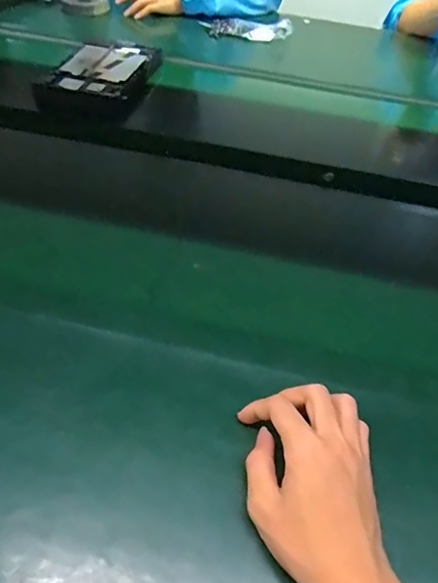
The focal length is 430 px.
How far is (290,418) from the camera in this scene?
33.0 cm

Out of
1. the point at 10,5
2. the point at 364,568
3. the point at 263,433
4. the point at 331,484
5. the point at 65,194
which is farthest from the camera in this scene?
the point at 10,5

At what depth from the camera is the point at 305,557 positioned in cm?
28.0

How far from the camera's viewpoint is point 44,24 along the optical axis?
112.2cm

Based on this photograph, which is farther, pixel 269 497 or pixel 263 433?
pixel 263 433

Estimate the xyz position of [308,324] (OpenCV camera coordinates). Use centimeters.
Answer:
(9.7, 3.6, 46.9)

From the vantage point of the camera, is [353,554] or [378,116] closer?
[353,554]

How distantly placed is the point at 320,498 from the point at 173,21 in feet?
3.70

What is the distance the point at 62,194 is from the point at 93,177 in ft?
0.18

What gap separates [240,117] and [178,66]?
215 millimetres

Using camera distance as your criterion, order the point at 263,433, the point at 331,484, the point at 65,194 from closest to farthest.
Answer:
the point at 331,484 → the point at 263,433 → the point at 65,194

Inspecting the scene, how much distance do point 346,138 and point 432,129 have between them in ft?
0.67

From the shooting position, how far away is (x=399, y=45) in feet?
3.61

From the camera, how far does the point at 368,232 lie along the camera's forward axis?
27.09 inches

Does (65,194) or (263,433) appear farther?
(65,194)

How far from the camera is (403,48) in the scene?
3.611 feet

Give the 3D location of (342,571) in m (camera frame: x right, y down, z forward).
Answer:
(0.077, 0.175, 0.271)

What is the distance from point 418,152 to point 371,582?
1.10m

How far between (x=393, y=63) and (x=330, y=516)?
47.26 inches

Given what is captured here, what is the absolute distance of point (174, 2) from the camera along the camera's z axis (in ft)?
3.42

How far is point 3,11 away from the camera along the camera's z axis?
1.02 metres

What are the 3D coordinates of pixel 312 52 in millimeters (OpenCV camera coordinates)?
(250, -636, 1156)

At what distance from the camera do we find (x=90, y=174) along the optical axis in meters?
0.70
